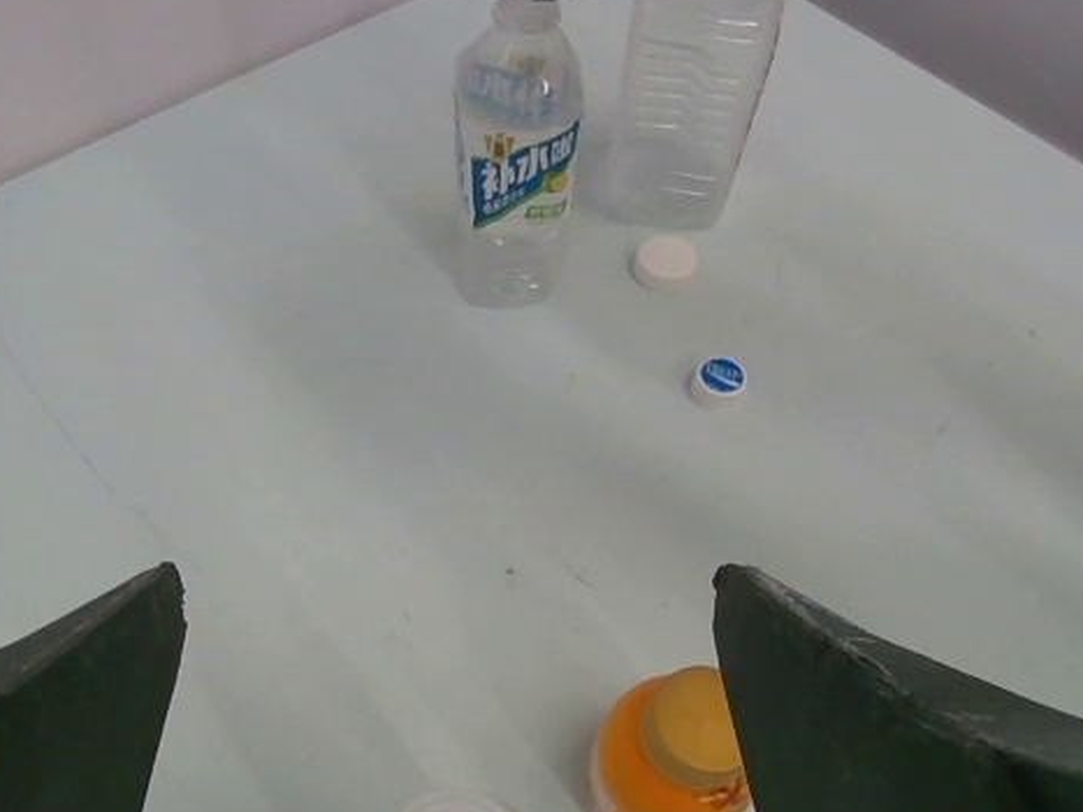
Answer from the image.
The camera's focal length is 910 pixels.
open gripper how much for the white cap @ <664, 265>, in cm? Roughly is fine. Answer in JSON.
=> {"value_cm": 4}
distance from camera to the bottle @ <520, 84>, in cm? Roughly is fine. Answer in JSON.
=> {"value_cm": 45}
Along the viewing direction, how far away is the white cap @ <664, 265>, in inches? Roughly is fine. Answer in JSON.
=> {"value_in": 23}
